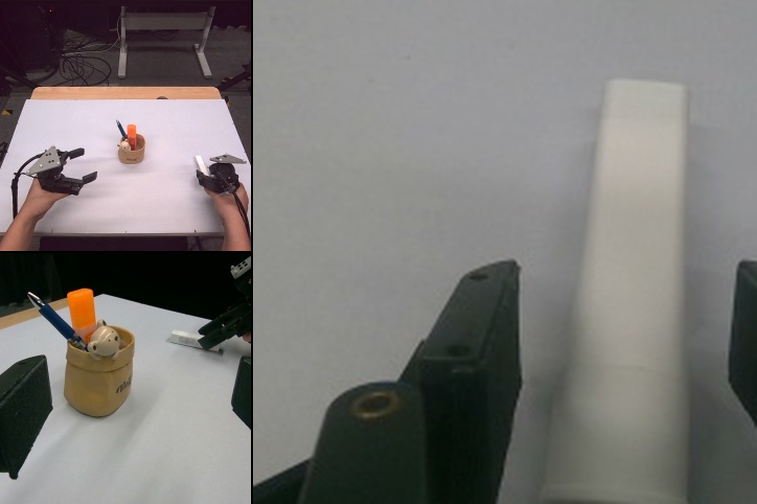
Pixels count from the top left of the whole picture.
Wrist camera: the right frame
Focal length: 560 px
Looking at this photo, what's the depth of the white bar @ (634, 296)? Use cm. 9.8 cm.
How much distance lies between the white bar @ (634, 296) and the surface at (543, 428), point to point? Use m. 0.033 m.
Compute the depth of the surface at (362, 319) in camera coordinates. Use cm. 12.3 cm.
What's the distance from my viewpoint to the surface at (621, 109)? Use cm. 11.9 cm.
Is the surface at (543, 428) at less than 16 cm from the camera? Yes.
